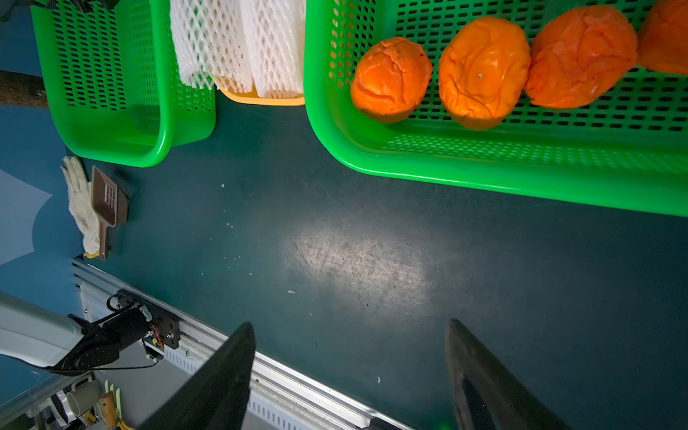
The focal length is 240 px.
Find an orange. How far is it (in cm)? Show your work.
Pixel: (390, 81)
Edges: (357, 65), (425, 94)
Apparent size = √((425 − 357)² + (94 − 65)²) = 74 px
Actual size ≈ 6.2 cm
Depth = focal length × actual size ÷ apparent size = 240 × 6.2 ÷ 74 = 20.1 cm
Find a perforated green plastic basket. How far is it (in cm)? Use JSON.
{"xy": [605, 154], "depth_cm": 18.3}
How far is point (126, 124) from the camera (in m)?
0.409
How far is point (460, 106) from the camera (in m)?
0.195
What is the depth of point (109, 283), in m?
0.596
